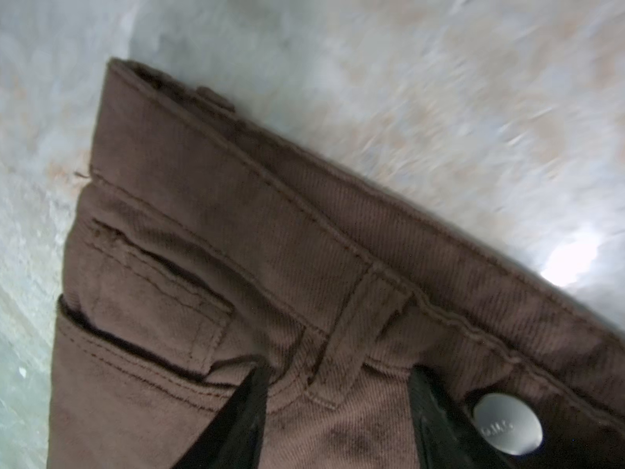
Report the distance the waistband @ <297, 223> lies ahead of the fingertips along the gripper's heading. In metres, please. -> 0.022 m ahead.
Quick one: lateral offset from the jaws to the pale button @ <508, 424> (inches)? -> Roughly 2.1 in right.
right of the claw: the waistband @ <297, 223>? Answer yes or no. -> No
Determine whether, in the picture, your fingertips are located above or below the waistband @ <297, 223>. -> The fingertips appear below the waistband @ <297, 223> in the picture.
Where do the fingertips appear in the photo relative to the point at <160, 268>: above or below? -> The fingertips appear below the point at <160, 268> in the photo.
